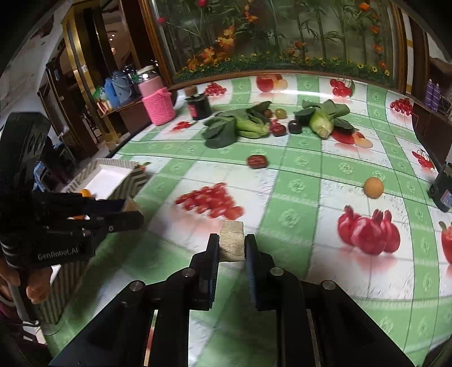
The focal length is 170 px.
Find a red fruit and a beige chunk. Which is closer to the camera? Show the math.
Red fruit: at (367, 237), depth ≈ 13.8 cm
Beige chunk: at (231, 233), depth ≈ 10.9 cm
Comparison: 10.9 < 13.8
Closer to the camera: beige chunk
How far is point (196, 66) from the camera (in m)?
1.055
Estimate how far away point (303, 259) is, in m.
0.144
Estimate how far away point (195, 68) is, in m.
1.068
